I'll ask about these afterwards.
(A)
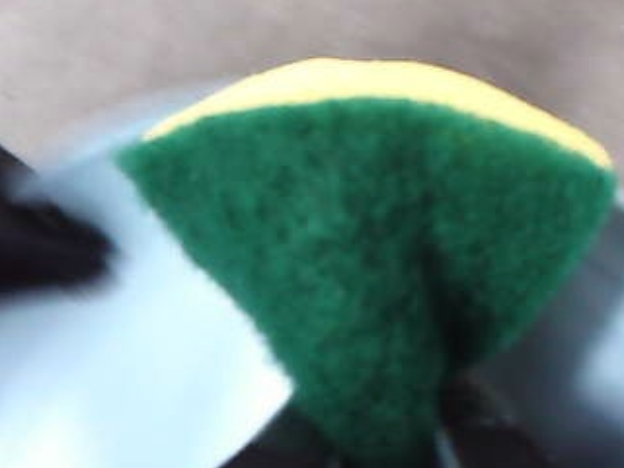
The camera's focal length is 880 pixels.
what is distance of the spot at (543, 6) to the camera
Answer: 14.4 inches
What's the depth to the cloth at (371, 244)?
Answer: 3.7 inches
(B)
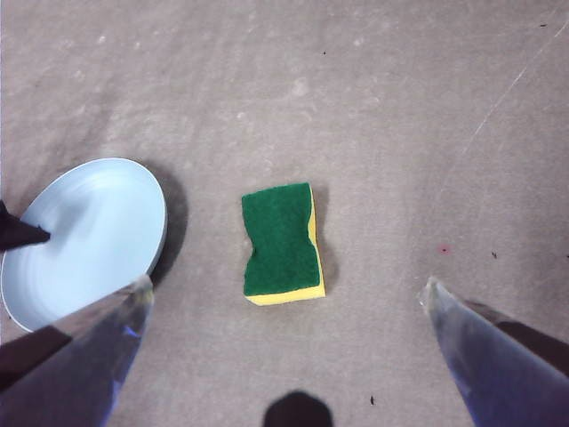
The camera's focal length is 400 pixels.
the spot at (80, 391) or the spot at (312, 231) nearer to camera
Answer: the spot at (80, 391)
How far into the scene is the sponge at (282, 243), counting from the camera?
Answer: 13.6 inches
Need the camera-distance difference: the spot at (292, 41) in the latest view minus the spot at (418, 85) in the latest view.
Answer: 3.3 inches
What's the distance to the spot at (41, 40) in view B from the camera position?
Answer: 26.4 inches
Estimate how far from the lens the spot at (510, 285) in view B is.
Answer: 12.1 inches
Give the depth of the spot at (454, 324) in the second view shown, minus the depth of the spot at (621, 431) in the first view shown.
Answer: -5.4 inches
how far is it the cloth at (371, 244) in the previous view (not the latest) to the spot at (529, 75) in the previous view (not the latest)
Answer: 11.0 inches
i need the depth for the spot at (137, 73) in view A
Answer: 16.3 inches
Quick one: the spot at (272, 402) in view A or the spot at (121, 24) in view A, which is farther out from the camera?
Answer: the spot at (121, 24) in view A
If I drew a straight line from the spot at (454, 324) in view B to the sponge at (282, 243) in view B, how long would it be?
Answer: 9.4 inches
